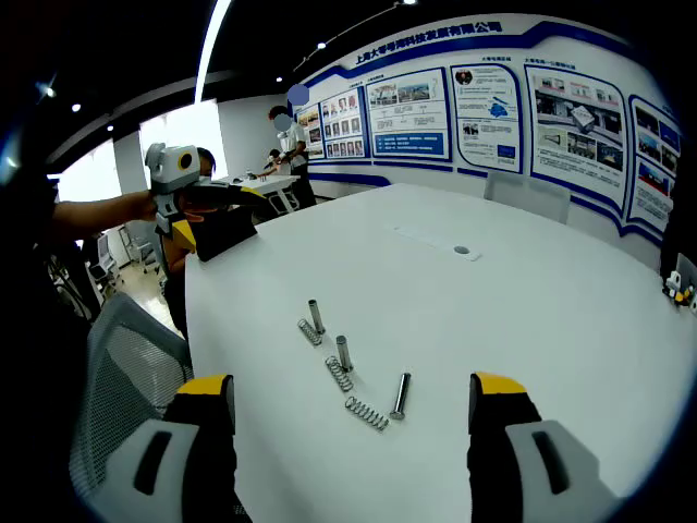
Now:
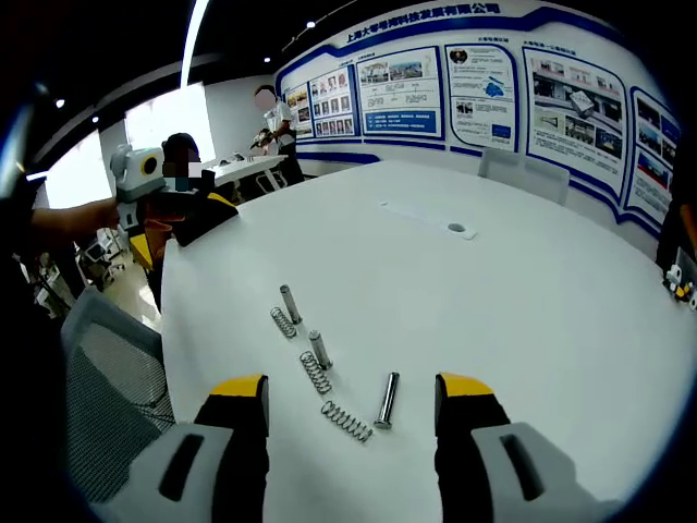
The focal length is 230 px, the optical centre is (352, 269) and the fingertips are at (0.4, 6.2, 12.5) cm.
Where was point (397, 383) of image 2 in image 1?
[409, 381]
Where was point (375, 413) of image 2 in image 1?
[390, 406]
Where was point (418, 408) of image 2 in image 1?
[429, 401]
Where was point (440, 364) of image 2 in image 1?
[454, 365]
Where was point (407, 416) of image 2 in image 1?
[417, 408]
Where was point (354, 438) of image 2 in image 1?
[373, 427]
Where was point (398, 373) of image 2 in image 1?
[409, 373]
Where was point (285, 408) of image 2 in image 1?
[312, 403]
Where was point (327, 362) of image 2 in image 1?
[349, 365]
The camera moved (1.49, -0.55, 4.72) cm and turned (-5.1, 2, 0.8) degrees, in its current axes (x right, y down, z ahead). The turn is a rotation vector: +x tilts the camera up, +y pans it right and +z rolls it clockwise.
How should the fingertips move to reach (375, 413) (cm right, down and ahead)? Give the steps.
Same point in image 1: (390, 406)
Lens distortion: noticeable, but triangulation still works here
Corrected for the turn = (390, 406) rotated by (5.1, -2, -0.8) degrees = (382, 379)
Parallax in y = 379 - 413 = -34 px
Pixels from centre = 379 - 269 = 110 px
Depth = (focal length * move down - pixels from centre * move ahead) / parallax = (230 * (-0.55) - 110 * 4.72) / (-34) = (-126.5 - 519.2) / (-34) = -645.7 / (-34) = 19.0 cm
Right of the camera ≈ 2.2 cm
Down from the camera ≈ 13.8 cm
From the fingertips = (right, down, depth) - fingertips = (2.2, 13.8, 19.0) - (0.4, 6.2, 12.5) = (1.8, 7.6, 6.5) cm
Would closing now pinch that exact spot? no
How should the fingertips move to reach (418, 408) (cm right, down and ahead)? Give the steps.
Same point in image 1: (429, 401)
Lens distortion: noticeable, but triangulation still works here
Corrected for the turn = (429, 401) rotated by (5.1, -2, -0.8) degrees = (419, 373)
Parallax in y = 373 - 408 = -35 px
Pixels from centre = 373 - 269 = 104 px
Depth = (focal length * move down - pixels from centre * move ahead) / parallax = (230 * (-0.55) - 104 * 4.72) / (-35) = (-126.5 - 490.88) / (-35) = -617.38 / (-35) = 17.6 cm
Right of the camera ≈ 6.0 cm
Down from the camera ≈ 12.5 cm
From the fingertips = (right, down, depth) - fingertips = (6.0, 12.5, 17.6) - (0.4, 6.2, 12.5) = (5.6, 6.3, 5.1) cm
Would closing now pinch that exact spot? no
